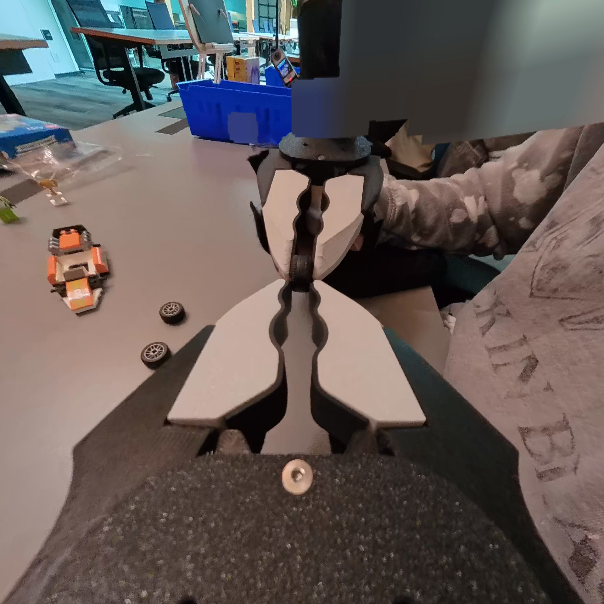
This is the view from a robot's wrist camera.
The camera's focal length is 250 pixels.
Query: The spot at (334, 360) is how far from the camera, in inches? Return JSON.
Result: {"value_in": 3.1}
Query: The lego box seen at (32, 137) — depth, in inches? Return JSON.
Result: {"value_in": 16.7}
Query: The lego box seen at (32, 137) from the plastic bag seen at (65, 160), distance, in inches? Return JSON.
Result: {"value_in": 2.2}
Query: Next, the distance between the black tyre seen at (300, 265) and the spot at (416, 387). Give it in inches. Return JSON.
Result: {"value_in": 3.4}
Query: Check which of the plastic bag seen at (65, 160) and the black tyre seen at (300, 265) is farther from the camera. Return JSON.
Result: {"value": "plastic bag"}
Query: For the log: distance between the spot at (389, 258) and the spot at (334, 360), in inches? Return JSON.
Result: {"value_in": 10.2}
